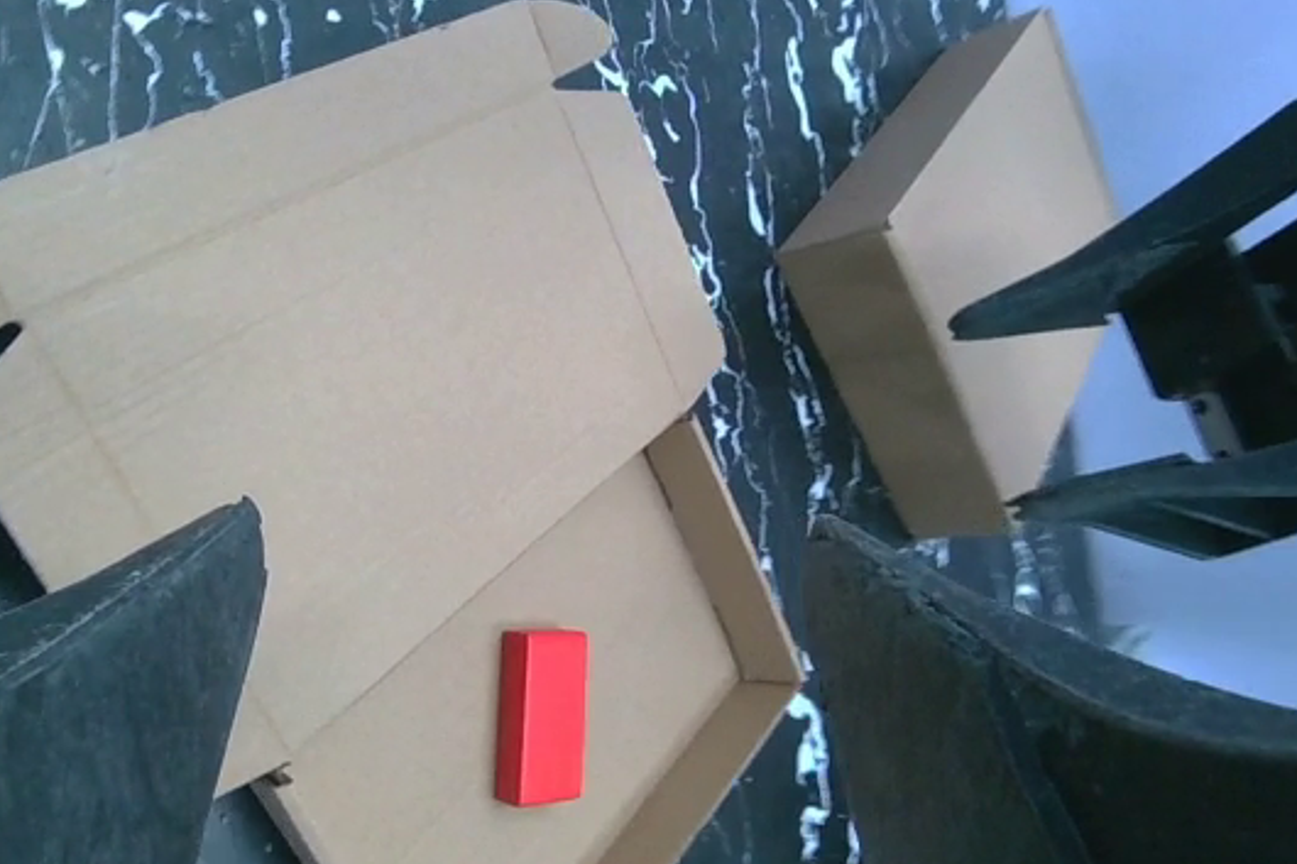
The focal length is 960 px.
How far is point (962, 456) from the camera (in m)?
0.47
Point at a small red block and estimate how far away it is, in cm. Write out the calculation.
Location: (542, 735)
Edges: (542, 630), (542, 804)
Size in pixels = 804 - 630 = 174 px
Real size ≈ 5.9 cm
Distance from the camera = focal length × real size / size in pixels = 960 × 5.9 / 174 = 32.6 cm
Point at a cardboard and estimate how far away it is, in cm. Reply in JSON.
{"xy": [977, 184], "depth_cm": 47.9}
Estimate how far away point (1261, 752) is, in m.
0.06
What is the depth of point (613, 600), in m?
0.38
